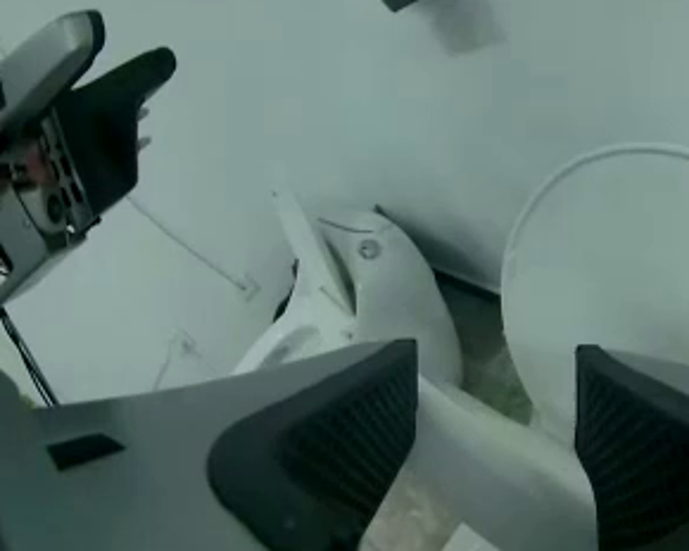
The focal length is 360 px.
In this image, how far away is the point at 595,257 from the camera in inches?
9.01

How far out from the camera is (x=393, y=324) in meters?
0.83

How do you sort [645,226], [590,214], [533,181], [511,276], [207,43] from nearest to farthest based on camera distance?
[645,226] → [590,214] → [511,276] → [533,181] → [207,43]

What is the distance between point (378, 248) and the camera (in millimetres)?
820

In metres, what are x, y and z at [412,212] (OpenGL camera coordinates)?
(0.222, 0.209, -1.207)

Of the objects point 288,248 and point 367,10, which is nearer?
point 367,10

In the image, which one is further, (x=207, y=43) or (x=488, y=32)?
(x=207, y=43)

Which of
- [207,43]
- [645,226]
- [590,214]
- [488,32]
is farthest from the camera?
[207,43]

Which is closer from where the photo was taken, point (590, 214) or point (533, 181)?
point (590, 214)

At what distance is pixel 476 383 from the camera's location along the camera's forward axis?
1086 millimetres

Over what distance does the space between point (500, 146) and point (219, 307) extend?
4.110ft

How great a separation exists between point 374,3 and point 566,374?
0.71 m

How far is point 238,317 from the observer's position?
5.110ft

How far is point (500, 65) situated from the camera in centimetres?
45.3

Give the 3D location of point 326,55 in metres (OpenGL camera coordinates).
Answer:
(-0.085, 0.577, -0.888)

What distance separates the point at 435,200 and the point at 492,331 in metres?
0.50

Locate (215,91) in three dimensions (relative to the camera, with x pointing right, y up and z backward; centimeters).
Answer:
(-51.5, 63.1, -126.9)

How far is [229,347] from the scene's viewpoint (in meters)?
1.58

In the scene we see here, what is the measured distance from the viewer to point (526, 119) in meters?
0.49

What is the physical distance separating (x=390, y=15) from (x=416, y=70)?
0.395ft

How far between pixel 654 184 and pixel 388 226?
71.9 cm

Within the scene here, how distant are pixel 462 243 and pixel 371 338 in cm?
45.1

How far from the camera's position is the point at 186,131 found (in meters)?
1.28
